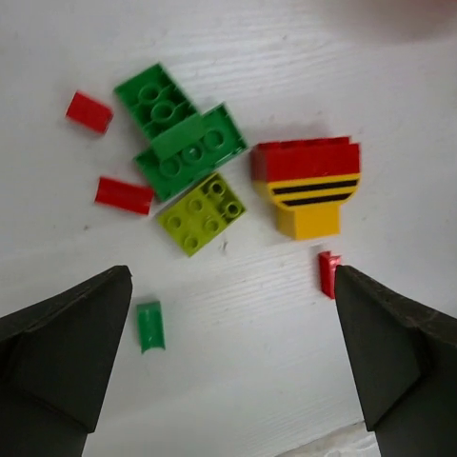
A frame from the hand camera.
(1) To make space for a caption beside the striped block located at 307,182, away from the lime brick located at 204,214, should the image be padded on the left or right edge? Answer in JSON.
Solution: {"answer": "right"}
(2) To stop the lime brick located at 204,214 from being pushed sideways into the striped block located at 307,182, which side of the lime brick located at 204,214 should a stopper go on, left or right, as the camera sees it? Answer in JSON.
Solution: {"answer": "right"}
